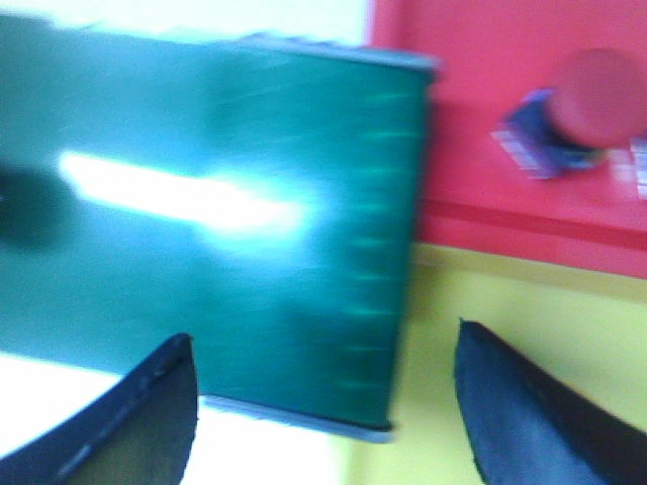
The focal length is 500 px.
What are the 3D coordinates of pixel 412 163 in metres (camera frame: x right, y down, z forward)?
(0.037, -0.027, 0.200)

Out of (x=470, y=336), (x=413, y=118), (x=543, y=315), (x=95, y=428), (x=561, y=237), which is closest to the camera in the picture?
(x=95, y=428)

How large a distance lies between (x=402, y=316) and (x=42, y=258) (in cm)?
15.1

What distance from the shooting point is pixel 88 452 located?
0.069 metres

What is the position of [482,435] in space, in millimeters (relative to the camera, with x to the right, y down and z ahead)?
(32, 41, 100)

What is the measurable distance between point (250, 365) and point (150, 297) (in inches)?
1.97

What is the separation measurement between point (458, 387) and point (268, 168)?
0.121 m

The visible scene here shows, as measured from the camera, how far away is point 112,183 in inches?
8.17

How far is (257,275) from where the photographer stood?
0.204 metres

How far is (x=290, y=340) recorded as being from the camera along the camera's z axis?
0.668ft

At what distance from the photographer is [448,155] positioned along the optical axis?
26.7cm

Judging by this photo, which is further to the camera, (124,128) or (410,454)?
(410,454)

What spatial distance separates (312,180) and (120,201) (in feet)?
0.263

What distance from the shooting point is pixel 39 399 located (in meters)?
0.285

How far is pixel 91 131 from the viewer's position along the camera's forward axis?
0.681 feet

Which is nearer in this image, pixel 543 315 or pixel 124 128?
pixel 124 128

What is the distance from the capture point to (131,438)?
0.079 m

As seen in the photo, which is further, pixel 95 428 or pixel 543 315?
pixel 543 315

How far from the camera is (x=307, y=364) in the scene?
203 mm

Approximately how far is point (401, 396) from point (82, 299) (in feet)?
0.549

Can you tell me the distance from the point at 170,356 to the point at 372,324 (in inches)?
4.54

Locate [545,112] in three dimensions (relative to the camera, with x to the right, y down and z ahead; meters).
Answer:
(0.100, -0.053, 0.224)

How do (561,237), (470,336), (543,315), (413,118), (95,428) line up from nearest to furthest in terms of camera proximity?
(95,428)
(470,336)
(413,118)
(561,237)
(543,315)
